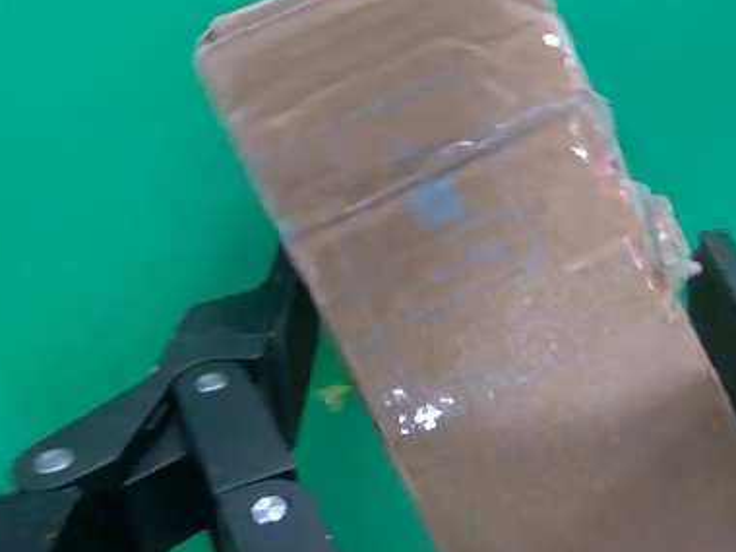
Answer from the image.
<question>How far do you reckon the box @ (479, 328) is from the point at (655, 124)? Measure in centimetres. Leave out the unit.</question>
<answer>11.9</answer>
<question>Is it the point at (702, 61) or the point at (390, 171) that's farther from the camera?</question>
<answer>point at (702, 61)</answer>
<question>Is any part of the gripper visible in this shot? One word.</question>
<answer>Yes</answer>
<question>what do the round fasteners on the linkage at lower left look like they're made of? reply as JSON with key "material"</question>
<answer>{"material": "metal"}</answer>
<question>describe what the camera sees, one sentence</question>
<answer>A brown cardboard box covered in shiny clear tape or wrap sits between the black jaws of a gripper, over a plain green surface.</answer>
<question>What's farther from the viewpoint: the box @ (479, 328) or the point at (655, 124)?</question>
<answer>point at (655, 124)</answer>
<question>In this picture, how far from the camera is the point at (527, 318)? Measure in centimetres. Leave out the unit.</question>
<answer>13.2</answer>
